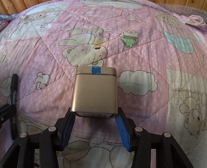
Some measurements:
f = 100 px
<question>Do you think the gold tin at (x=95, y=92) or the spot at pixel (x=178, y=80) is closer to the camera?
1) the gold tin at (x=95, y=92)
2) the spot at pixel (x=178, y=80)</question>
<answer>1) the gold tin at (x=95, y=92)</answer>
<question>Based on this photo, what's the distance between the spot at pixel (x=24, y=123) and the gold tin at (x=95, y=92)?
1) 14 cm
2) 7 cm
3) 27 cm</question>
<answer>1) 14 cm</answer>
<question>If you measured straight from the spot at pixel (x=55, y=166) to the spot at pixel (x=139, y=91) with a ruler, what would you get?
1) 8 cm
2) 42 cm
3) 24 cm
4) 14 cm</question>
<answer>4) 14 cm</answer>
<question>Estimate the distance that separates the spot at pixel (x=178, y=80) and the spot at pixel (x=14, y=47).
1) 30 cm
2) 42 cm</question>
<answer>2) 42 cm</answer>
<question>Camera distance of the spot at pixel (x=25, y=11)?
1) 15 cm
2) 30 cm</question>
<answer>2) 30 cm</answer>
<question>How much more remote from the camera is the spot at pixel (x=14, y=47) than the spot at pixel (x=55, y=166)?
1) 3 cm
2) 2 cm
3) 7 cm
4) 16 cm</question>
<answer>4) 16 cm</answer>
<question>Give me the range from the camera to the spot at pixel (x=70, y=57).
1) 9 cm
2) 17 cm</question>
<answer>2) 17 cm</answer>
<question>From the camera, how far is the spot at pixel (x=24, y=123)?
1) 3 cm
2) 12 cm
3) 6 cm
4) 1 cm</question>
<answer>2) 12 cm</answer>
